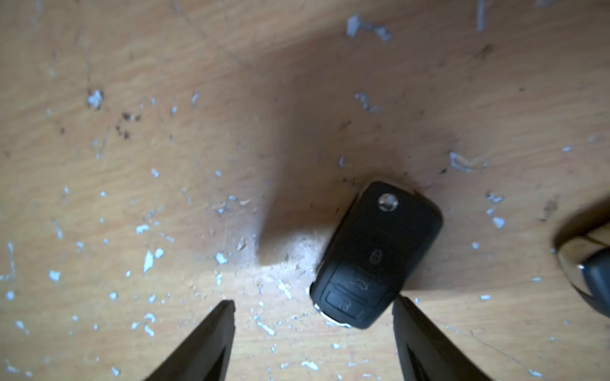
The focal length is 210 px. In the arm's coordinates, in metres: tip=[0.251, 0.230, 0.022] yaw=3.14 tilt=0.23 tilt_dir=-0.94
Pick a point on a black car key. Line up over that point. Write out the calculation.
Black car key: at (376, 254)
Going straight down, the gripper lands at: (314, 286)
Error right in the picture ~ 0.026 m
Error up in the picture ~ 0.029 m
Picture right, in the arm's axes = (cos(yaw), sin(yaw)) = (cos(3.14), sin(3.14)) = (-1.000, 0.002)
Picture up, in the arm's axes = (-sin(yaw), cos(yaw)) = (-0.002, -1.000)
Move = error right * picture right + error up * picture up = 0.026 * (-1.000, 0.002) + 0.029 * (-0.002, -1.000) = (-0.026, -0.029) m
New position = tip + move = (0.251, 0.230) + (-0.026, -0.029) = (0.225, 0.201) m
Distance to move = sqrt((-0.026)**2 + (-0.029)**2) = 0.039 m
Lined up before the move (within 0.02 m)? 0.039 >= 0.02, so no
